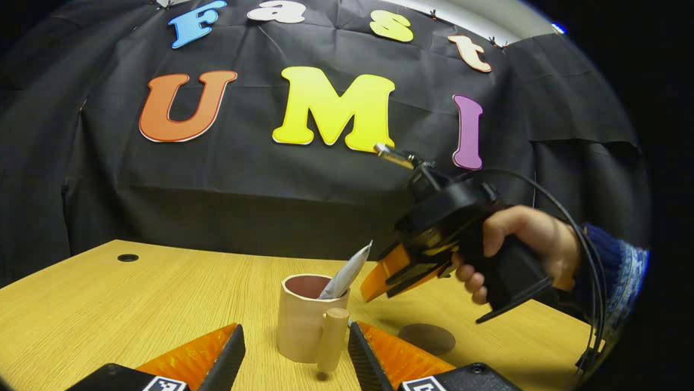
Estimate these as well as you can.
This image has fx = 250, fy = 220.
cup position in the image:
column 305, row 318
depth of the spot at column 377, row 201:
0.663 metres
